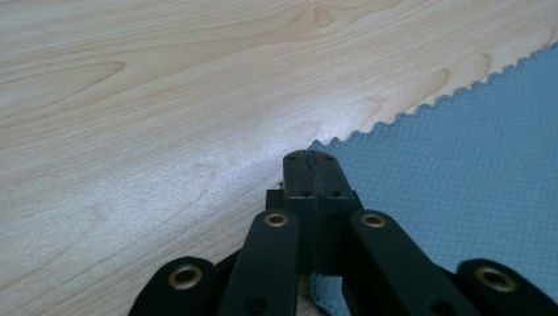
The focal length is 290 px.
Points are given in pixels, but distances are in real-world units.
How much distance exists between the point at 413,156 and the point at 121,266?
0.412 ft

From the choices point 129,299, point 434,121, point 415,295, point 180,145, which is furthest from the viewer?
point 434,121

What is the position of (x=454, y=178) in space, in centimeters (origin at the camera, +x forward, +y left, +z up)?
(12.8, -7.9, -0.9)

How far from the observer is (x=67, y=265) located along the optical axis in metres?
0.094

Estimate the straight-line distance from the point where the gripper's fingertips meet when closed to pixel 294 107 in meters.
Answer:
0.036

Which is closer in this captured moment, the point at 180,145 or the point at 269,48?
the point at 180,145

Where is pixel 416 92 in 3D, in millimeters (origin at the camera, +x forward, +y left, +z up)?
(145, -70, 33)

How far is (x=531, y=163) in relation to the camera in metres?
0.137

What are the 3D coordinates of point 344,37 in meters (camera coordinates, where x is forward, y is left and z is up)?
(0.155, -0.035, 0.066)

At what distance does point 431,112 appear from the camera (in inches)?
5.56

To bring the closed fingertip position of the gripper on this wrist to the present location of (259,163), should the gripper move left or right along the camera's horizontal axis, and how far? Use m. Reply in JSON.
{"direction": "left", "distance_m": 0.018}

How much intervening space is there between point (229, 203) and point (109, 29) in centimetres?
10.3

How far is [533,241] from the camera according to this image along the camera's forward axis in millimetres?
121

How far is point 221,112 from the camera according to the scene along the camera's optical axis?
12.5 centimetres

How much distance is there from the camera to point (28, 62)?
0.123 m

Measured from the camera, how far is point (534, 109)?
15.2 centimetres

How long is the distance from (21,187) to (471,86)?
0.209m

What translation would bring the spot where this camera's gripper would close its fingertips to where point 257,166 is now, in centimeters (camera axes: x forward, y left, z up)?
(0.4, 1.9, 0.4)

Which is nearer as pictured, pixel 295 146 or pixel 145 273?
pixel 145 273

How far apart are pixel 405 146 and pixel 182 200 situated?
0.328 ft

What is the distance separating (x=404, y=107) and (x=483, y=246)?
2.74 inches

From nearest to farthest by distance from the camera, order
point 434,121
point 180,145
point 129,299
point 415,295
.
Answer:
1. point 415,295
2. point 129,299
3. point 180,145
4. point 434,121

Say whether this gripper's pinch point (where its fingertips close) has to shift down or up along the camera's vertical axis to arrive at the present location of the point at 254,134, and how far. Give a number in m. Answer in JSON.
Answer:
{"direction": "up", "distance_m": 0.018}

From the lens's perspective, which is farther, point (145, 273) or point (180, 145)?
point (180, 145)

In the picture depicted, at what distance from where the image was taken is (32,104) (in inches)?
4.53

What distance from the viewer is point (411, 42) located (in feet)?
0.525

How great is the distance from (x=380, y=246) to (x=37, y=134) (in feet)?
0.424
